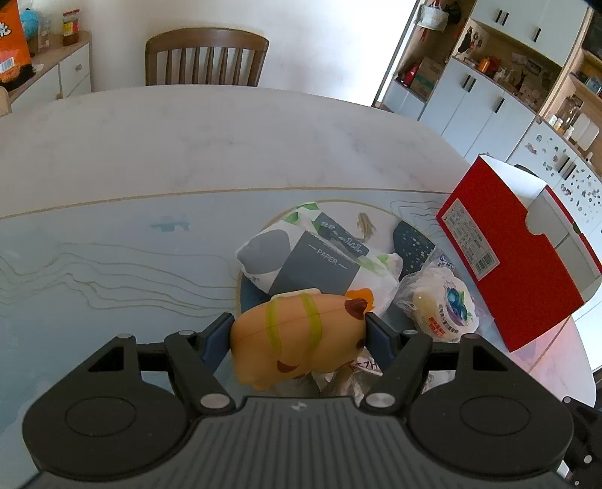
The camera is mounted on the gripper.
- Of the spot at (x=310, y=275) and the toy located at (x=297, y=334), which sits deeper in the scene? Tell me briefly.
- That's the spot at (x=310, y=275).
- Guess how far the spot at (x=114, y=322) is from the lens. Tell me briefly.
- The camera is 16.4 centimetres from the spot at (x=114, y=322).
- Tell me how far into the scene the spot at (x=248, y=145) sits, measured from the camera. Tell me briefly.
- Looks like 33.0 centimetres.
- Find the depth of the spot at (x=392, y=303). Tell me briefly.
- The spot at (x=392, y=303) sits about 23.8 centimetres away.
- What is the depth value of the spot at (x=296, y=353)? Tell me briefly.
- 11.6 centimetres, roughly.
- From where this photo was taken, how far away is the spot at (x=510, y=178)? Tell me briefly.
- The camera is 32.0 centimetres from the spot at (x=510, y=178).
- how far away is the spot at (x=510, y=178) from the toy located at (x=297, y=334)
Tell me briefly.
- The distance is about 39.6 centimetres.
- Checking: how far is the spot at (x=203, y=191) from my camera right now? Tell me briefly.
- Close to 26.4 centimetres.
